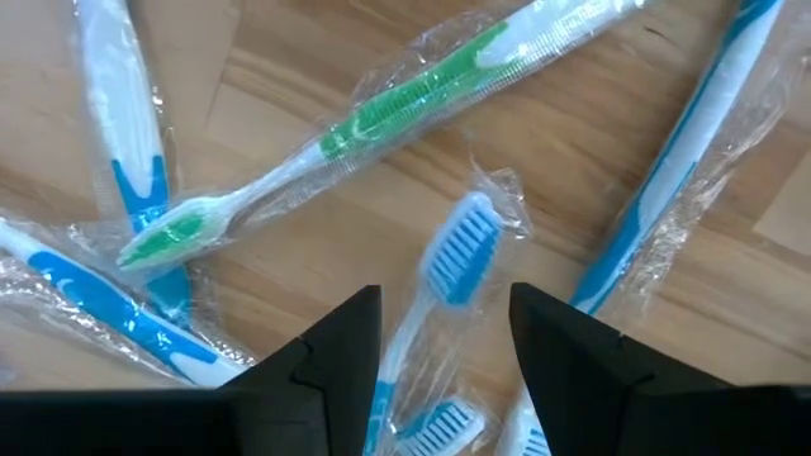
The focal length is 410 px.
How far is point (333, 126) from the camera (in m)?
0.122
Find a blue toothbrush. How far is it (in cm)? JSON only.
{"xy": [711, 105], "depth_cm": 11.3}
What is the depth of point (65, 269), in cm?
12.5
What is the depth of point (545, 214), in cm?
12.6
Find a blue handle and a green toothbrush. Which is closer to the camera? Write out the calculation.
Blue handle: at (382, 407), depth: about 13.7 cm
Green toothbrush: at (488, 62), depth: about 11.1 cm
Compare the depths: 11.1 < 13.7
Closer: green toothbrush
